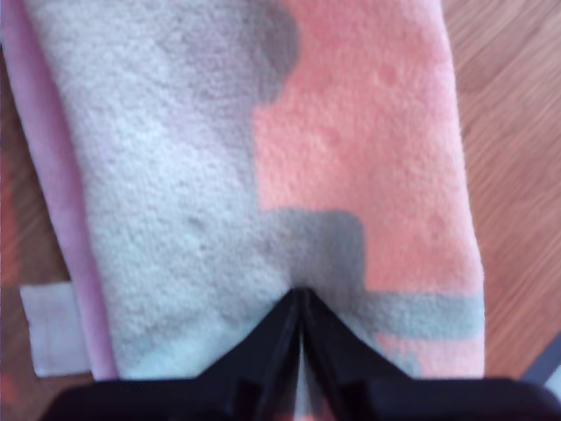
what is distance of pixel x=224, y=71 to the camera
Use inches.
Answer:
4.9 in
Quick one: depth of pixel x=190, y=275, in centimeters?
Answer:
12.2 cm
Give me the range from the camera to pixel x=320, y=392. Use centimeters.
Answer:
9.5 cm
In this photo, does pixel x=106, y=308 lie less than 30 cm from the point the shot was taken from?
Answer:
yes
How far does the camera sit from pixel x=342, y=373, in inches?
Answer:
3.2 in
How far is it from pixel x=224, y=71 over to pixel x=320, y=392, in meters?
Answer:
0.097 m
